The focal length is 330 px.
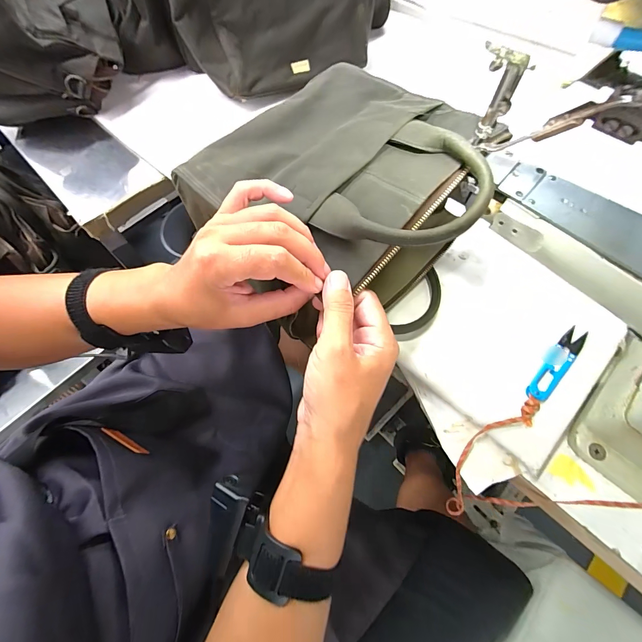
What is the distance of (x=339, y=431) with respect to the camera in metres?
0.22

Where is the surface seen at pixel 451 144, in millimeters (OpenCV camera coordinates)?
(105, -141, 262)

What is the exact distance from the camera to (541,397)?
1.035 ft

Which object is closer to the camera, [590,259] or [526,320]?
[590,259]

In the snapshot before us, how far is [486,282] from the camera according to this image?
0.38 m

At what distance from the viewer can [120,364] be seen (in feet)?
1.57

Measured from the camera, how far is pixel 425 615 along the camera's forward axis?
1.218 feet

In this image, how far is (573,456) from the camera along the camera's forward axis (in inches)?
12.73

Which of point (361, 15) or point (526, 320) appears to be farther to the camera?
point (361, 15)

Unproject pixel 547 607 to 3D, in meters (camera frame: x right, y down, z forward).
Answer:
(0.300, 0.380, 0.434)

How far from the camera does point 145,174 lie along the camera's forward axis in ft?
1.61

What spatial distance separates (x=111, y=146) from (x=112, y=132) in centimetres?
3.9

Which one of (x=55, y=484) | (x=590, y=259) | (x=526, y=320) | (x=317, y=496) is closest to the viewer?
(x=317, y=496)

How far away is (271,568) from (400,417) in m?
0.84

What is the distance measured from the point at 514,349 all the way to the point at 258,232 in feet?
0.94

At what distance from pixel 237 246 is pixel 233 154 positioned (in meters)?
0.14

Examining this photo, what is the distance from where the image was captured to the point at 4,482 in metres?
0.24

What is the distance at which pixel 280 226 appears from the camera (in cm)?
23.1

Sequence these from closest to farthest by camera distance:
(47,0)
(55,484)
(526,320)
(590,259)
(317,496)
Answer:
1. (317,496)
2. (590,259)
3. (55,484)
4. (526,320)
5. (47,0)

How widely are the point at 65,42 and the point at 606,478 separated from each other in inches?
32.34

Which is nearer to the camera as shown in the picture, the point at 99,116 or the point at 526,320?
the point at 526,320

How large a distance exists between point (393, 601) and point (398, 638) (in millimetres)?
32

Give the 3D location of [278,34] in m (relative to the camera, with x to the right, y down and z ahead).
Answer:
(-0.062, -0.420, 0.479)
